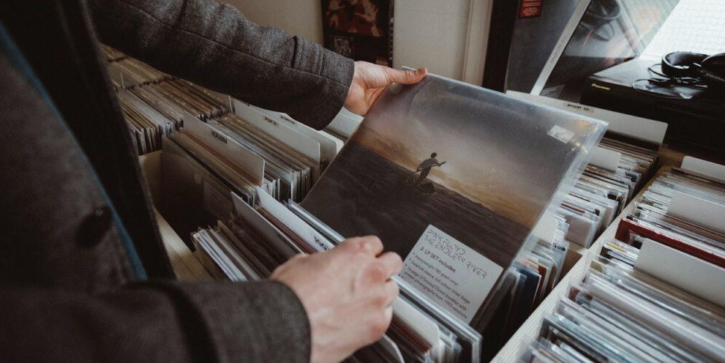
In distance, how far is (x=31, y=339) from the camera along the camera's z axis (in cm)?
31

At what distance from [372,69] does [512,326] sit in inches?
24.6

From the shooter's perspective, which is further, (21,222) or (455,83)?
(455,83)

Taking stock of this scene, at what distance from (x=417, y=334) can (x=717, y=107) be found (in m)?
0.88

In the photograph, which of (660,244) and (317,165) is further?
(317,165)

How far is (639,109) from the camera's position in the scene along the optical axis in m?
1.02

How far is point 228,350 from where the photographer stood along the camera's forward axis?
14.1 inches

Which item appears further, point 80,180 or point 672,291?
point 672,291

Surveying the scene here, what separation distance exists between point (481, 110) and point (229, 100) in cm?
87

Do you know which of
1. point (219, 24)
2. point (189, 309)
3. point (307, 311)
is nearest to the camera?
point (189, 309)

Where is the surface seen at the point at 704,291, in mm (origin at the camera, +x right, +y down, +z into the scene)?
(530, 170, 620)

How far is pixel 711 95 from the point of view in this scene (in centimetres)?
93

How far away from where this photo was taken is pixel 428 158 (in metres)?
0.81

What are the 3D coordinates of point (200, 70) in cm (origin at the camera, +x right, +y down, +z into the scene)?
(-32, -22, 80)

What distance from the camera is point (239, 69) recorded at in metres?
0.81

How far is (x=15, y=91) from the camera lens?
1.22 ft

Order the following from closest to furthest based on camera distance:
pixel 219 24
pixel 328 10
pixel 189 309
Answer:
pixel 189 309, pixel 219 24, pixel 328 10

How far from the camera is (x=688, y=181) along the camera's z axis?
34.7 inches

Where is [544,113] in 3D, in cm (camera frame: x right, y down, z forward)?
(33, -12, 73)

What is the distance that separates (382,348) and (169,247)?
0.54 meters

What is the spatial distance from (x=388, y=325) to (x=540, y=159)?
0.39m

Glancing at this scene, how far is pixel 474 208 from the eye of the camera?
0.72 meters

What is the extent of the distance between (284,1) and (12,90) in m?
1.62
